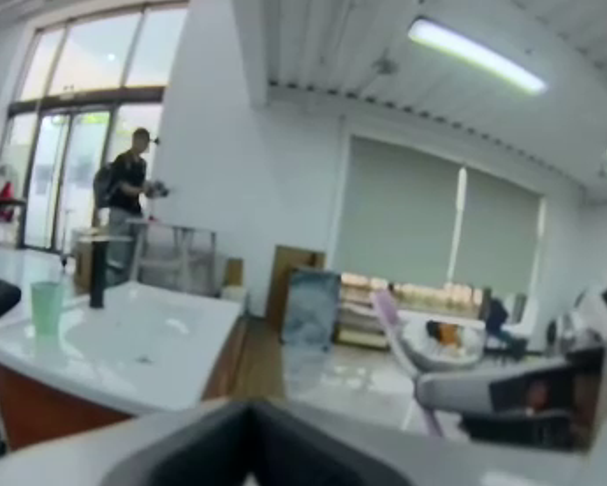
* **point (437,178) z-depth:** 3562 mm
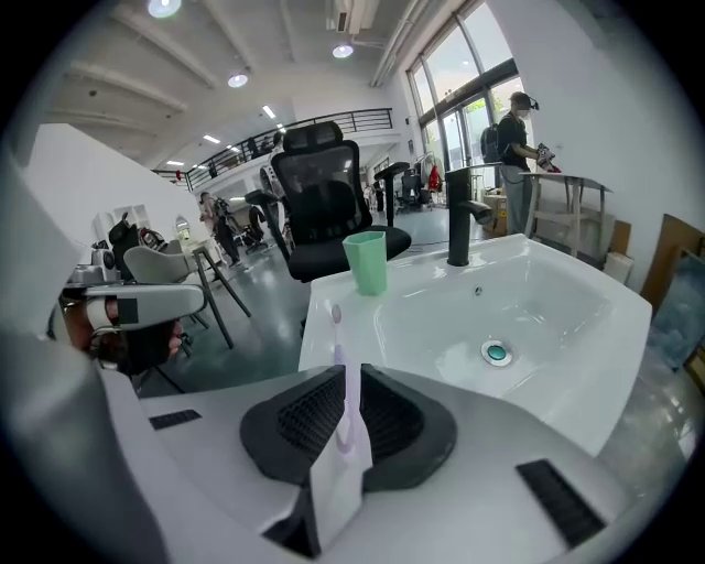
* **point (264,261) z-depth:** 2669 mm
